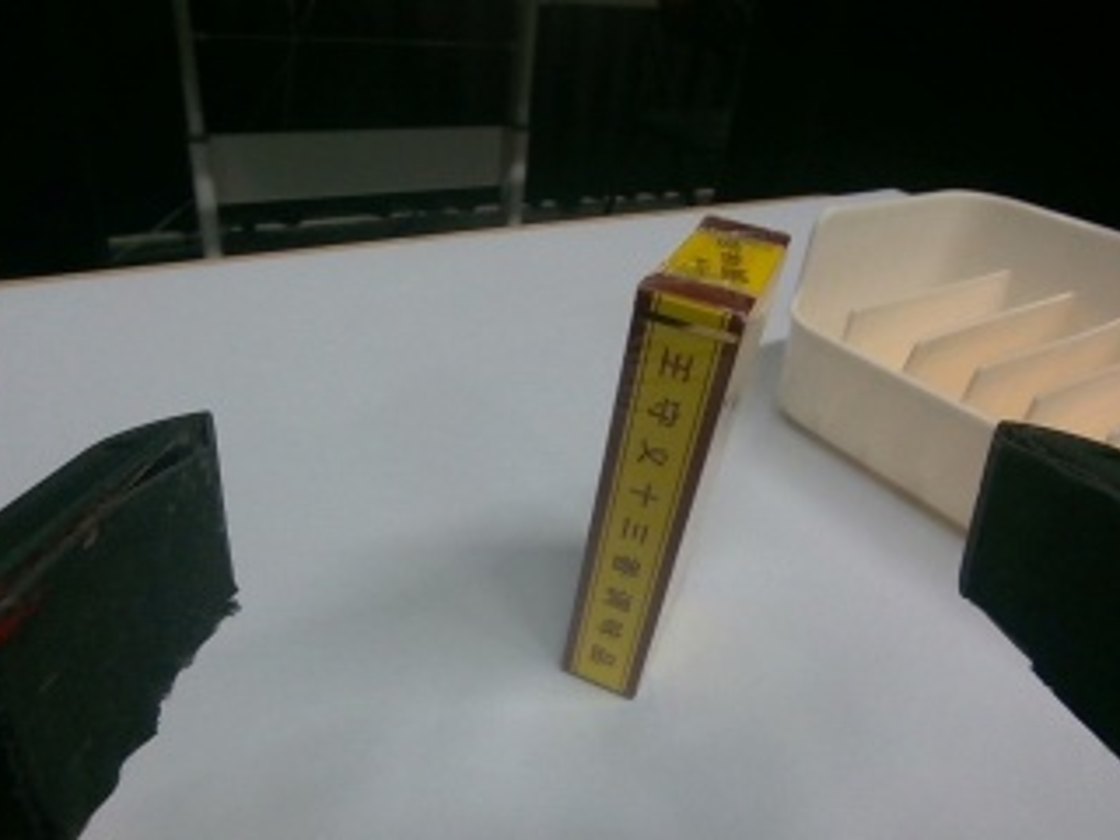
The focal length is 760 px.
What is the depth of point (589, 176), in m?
2.213
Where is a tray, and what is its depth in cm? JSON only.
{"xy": [908, 411], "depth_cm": 28.8}
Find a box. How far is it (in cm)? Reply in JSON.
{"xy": [659, 460], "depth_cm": 17.4}
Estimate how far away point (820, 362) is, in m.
0.316
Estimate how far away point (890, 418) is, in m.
0.297
